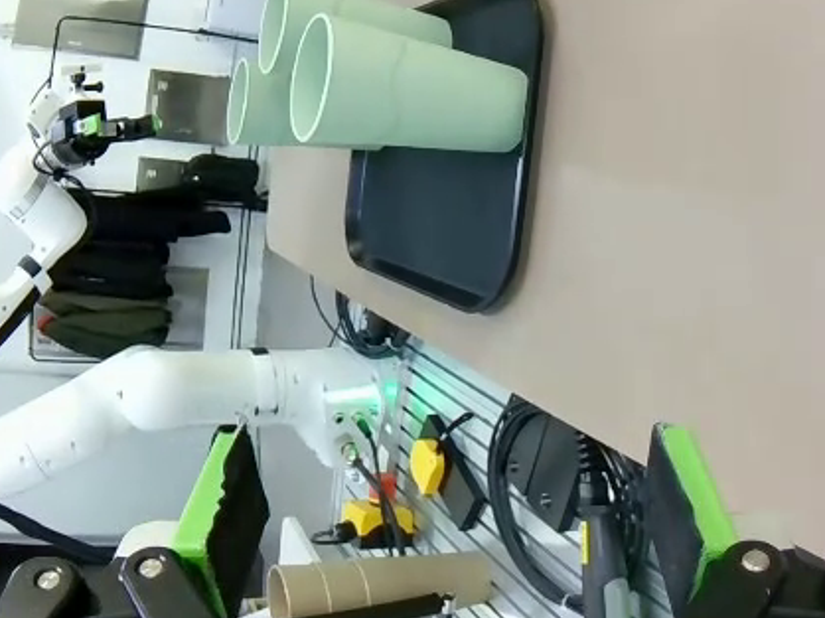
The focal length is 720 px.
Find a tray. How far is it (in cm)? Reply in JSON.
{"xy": [435, 216], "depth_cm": 63.3}
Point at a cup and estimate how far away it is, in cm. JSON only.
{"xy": [374, 87], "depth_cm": 44.2}
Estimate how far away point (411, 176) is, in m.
0.681
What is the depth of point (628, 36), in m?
0.424
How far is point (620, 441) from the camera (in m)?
0.412
